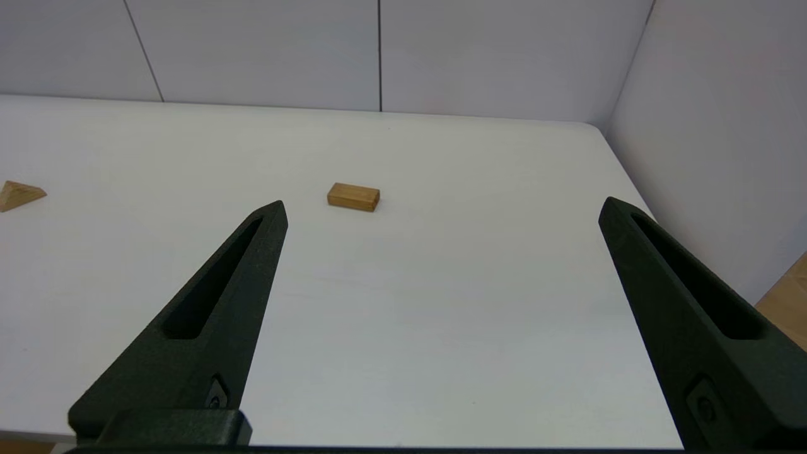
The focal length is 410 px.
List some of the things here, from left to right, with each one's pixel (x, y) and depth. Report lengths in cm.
1. wooden triangular block: [12, 194], 48.2 cm
2. brown wooden block: [342, 195], 48.5 cm

